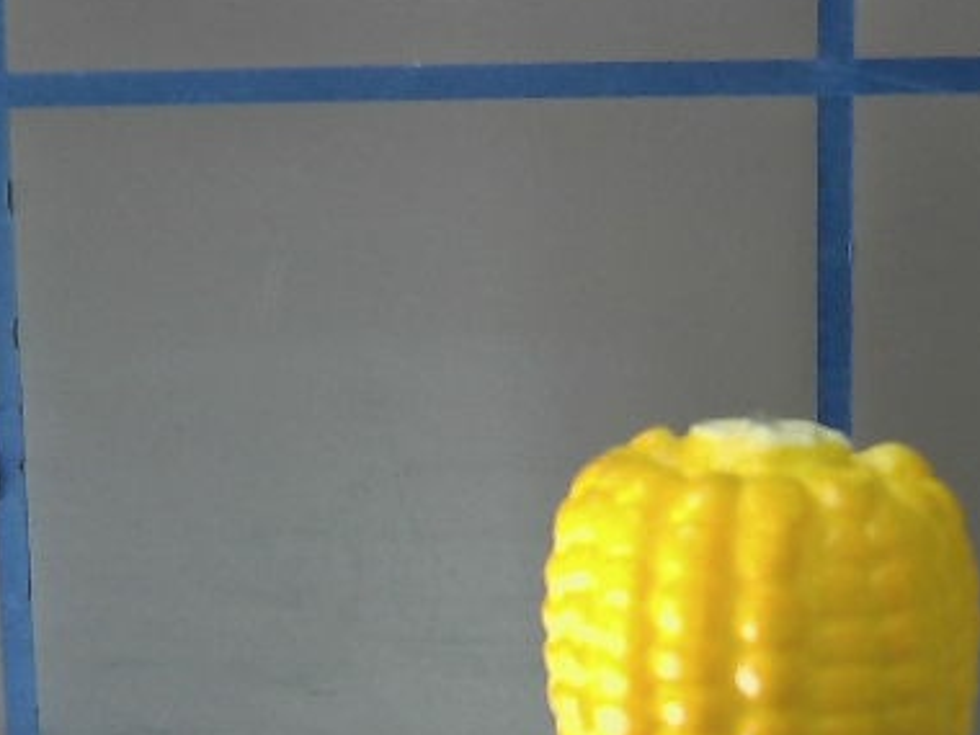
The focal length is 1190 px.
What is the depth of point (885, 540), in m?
0.119
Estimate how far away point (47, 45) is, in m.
0.339
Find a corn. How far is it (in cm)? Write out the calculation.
Position in the image: (764, 589)
Edge pixels: (555, 716), (970, 716)
Size in the image = 970 - 555 = 415 px
Actual size: about 4.4 cm
Depth = focal length * actual size / size in the image = 1190 * 4.4 / 415 = 12.6 cm
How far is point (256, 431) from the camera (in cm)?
34.5
